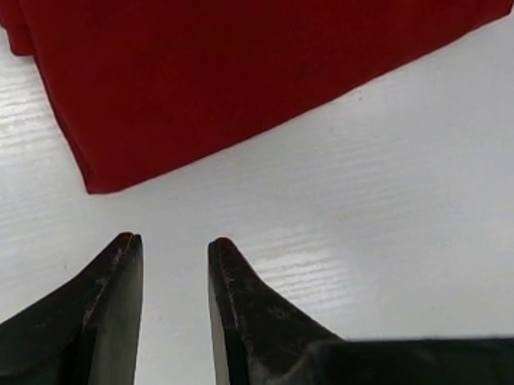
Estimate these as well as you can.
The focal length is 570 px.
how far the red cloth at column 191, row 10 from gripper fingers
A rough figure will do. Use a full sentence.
The gap between the jaw tips and the red cloth at column 191, row 10 is about 0.15 m.

